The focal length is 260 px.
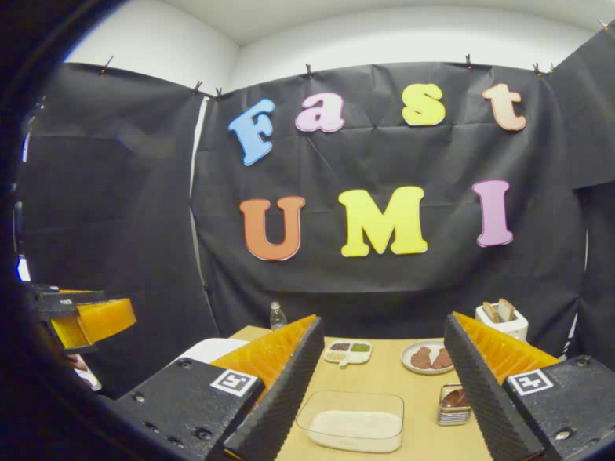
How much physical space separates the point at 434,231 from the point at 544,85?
1162 millimetres

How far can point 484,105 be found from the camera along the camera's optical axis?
821mm

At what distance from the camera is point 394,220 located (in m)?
0.98

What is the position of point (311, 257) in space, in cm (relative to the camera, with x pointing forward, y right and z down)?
(107.7, 1.2, 13.1)

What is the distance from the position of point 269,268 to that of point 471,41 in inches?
74.22

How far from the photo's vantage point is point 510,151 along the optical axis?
0.78 m

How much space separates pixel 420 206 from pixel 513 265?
50.7 centimetres

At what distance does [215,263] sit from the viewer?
4.013 feet

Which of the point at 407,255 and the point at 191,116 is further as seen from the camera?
the point at 191,116

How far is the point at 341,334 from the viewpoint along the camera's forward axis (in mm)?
1035

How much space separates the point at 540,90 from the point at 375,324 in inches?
63.15

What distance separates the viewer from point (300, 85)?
3.650ft

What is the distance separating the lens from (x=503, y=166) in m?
0.79

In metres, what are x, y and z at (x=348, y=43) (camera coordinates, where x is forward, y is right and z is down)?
(1.225, 0.151, -1.401)

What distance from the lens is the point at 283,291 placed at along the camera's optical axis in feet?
3.65

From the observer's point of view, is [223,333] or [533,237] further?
[223,333]
